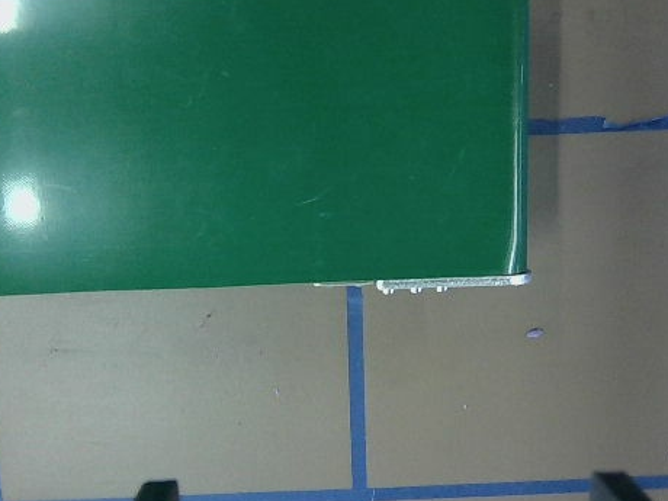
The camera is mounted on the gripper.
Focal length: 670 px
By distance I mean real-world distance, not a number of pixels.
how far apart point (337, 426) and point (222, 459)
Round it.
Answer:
It comes to 8 cm.
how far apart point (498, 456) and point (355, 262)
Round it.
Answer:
It comes to 19 cm.
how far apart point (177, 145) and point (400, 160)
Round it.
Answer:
It comes to 11 cm.
